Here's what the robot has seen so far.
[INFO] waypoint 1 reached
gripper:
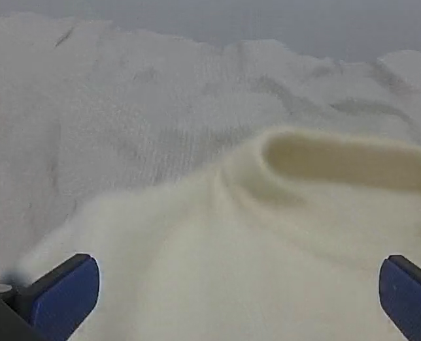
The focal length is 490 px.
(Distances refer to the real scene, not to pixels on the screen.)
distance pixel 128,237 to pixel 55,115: 19.2 cm
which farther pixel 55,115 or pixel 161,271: Pixel 55,115
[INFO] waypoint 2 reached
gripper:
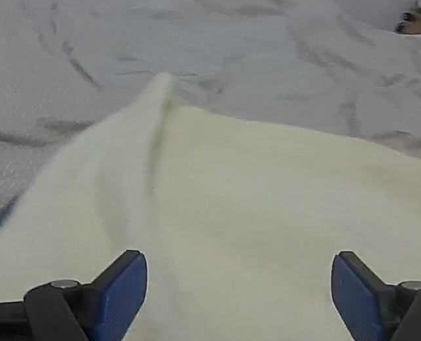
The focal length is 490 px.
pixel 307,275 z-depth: 31.8 cm
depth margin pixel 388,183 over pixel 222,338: 18.7 cm
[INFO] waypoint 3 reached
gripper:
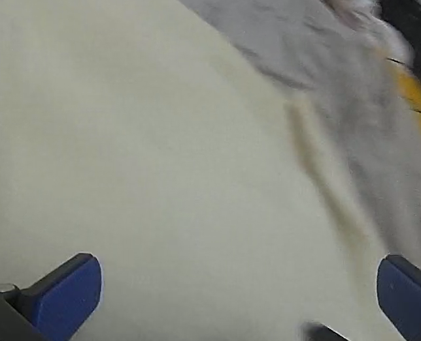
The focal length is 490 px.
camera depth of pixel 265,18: 68.7 cm
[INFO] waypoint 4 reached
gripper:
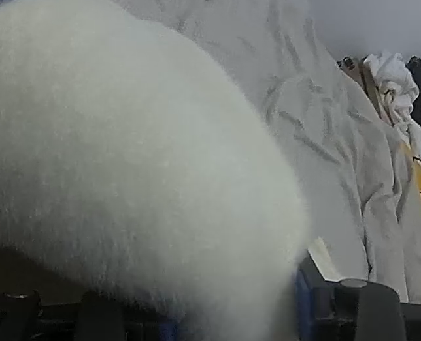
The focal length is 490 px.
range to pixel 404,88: 134.5 cm
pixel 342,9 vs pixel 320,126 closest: Pixel 320,126
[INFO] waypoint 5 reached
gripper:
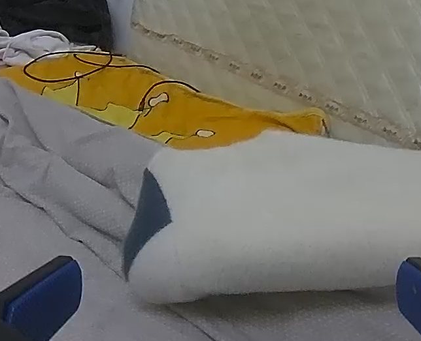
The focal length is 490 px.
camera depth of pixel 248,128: 79.6 cm
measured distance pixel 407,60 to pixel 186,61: 50.1 cm
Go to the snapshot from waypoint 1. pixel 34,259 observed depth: 29.2 cm
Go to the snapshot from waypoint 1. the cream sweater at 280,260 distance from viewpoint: 30.5 cm
